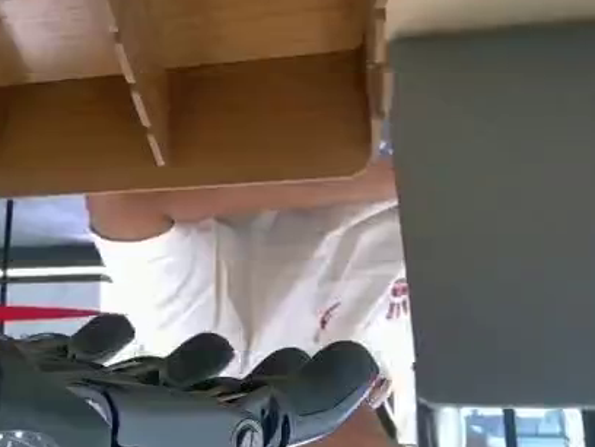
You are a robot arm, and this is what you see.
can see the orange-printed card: Nope.
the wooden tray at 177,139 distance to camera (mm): 300
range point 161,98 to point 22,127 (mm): 79
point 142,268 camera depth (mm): 644
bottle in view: Nope.
